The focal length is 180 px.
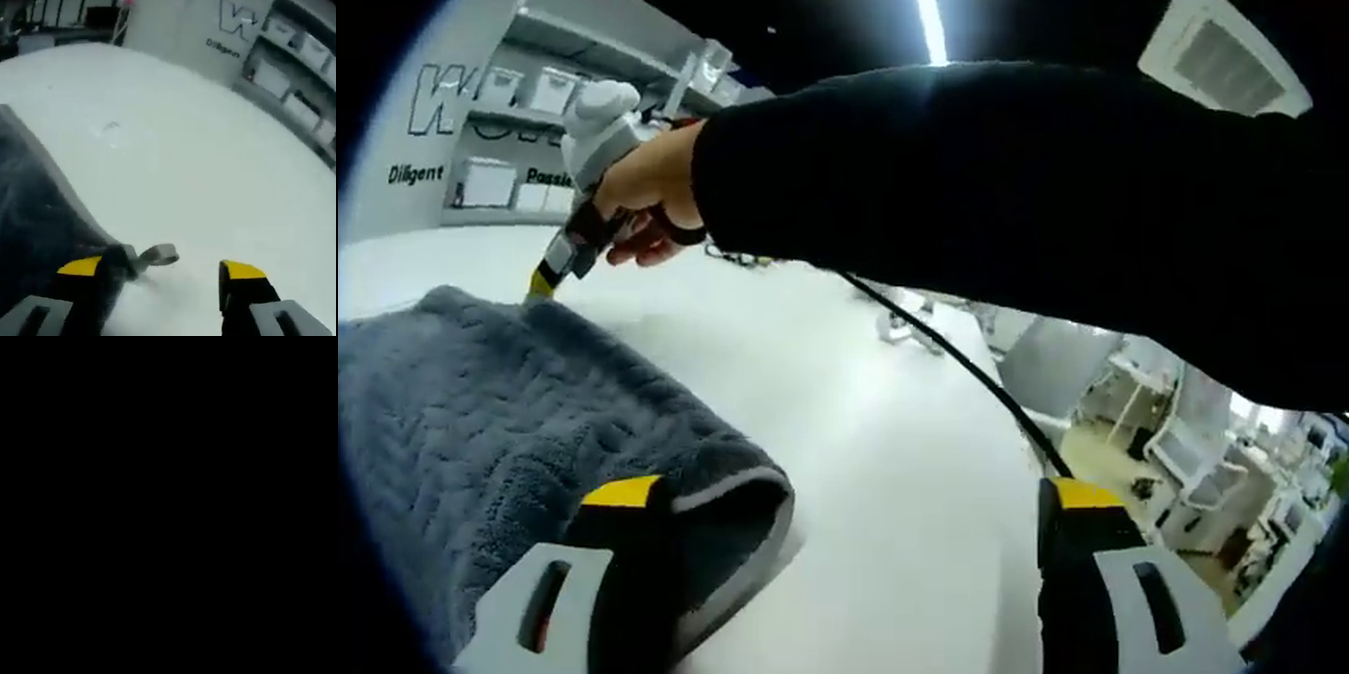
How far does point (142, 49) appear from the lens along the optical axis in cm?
212.0

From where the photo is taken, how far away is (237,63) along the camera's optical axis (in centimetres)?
182.0

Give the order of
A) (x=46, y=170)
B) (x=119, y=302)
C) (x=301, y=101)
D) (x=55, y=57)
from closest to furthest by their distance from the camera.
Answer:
1. (x=119, y=302)
2. (x=46, y=170)
3. (x=55, y=57)
4. (x=301, y=101)

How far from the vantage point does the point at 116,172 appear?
18.7 centimetres

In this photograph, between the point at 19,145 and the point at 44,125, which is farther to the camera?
the point at 44,125

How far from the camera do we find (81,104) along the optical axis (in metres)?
0.262

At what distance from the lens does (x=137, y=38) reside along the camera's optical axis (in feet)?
6.666

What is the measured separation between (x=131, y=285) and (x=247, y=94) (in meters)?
2.170

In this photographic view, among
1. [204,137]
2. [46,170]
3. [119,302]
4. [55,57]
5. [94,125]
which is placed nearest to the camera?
[119,302]

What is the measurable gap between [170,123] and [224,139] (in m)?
0.102

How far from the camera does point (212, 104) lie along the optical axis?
431 millimetres

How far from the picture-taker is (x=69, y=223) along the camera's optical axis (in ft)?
0.410

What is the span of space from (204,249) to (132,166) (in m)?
0.118

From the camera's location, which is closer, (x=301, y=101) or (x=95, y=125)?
(x=95, y=125)

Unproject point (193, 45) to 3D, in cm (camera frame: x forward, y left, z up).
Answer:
(190.2, -35.4, 157.5)

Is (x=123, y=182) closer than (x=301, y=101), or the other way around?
(x=123, y=182)

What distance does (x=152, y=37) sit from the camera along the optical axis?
6.501 feet

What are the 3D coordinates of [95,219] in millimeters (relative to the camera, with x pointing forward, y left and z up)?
(143, 64, -45)

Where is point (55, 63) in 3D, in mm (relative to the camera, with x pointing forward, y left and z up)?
(401, 337, 332)

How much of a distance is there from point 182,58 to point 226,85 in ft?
2.204

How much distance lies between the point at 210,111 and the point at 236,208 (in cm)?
25.6

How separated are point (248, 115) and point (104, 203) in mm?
491

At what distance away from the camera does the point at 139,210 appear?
16.5 centimetres
